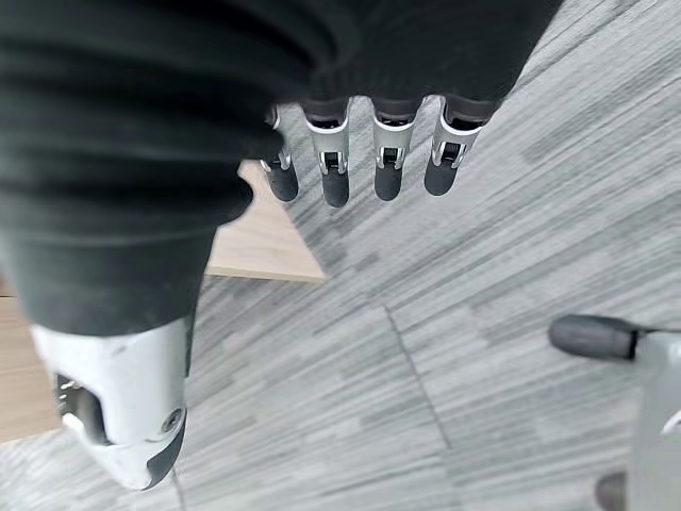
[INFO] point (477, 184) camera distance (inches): 24.6
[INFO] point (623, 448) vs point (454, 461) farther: point (454, 461)
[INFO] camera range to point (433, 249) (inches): 26.2
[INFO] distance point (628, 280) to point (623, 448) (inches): 9.9
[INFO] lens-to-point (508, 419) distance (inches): 23.0
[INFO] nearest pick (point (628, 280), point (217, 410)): point (628, 280)
